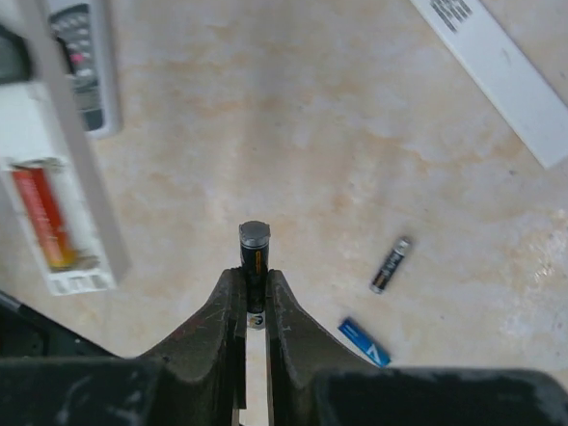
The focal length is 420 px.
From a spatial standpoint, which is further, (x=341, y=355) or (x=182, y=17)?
(x=182, y=17)

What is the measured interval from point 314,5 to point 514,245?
0.208 m

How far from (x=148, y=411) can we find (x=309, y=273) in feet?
0.939

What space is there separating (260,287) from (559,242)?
8.55 inches

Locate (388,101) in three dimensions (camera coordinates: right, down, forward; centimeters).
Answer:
(7.0, -7.5, 28.3)

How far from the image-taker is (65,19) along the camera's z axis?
34.1 centimetres

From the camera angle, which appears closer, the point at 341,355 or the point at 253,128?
the point at 341,355

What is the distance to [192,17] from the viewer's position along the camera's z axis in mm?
322

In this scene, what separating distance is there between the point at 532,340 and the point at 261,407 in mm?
208

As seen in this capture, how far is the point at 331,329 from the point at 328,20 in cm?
22.2

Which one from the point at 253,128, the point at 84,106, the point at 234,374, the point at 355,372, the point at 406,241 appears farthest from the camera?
the point at 84,106

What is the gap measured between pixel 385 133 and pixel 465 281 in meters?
0.113

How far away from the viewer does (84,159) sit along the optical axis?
0.161m

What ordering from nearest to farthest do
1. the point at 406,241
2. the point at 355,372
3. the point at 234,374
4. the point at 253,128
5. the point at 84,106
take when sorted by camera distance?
the point at 355,372 < the point at 234,374 < the point at 406,241 < the point at 253,128 < the point at 84,106

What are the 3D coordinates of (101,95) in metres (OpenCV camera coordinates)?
(-0.151, -0.097, 0.339)

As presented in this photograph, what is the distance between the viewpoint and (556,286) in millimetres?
263

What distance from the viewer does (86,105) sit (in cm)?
34.5

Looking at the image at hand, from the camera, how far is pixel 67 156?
152 millimetres

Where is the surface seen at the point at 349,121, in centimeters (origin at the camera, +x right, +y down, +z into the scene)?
(4.5, -6.3, 29.3)

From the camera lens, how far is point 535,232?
26.4cm

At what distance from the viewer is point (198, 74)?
12.83 inches

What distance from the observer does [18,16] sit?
5.26 inches
